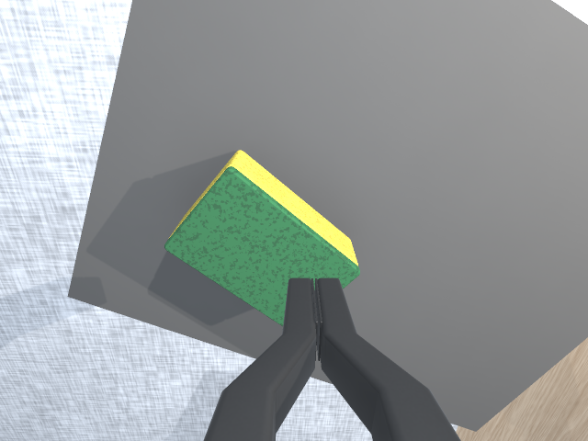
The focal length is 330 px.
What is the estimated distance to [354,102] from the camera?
7.34 inches

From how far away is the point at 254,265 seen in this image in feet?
0.62

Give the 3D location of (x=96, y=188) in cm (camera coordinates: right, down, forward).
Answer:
(-12.4, -2.0, 21.0)

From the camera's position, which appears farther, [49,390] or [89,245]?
[49,390]

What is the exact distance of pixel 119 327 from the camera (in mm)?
262

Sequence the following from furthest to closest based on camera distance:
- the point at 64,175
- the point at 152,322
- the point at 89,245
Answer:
the point at 152,322
the point at 89,245
the point at 64,175

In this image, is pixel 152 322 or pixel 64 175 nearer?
pixel 64 175

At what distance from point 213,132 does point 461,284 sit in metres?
0.20

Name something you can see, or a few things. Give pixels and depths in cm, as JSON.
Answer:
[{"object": "sponge", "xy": [259, 238], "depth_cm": 18.1}]

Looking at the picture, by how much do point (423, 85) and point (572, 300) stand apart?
204mm

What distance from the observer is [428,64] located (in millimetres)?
178

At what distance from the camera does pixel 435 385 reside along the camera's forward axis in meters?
0.29

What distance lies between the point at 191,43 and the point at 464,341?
28.5 cm

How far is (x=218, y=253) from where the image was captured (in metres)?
0.18

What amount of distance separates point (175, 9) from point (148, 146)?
2.91 inches

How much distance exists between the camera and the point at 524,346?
0.27 metres

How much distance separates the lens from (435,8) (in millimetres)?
166

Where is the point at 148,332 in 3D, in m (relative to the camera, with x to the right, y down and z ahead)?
(-0.115, 0.088, 0.264)
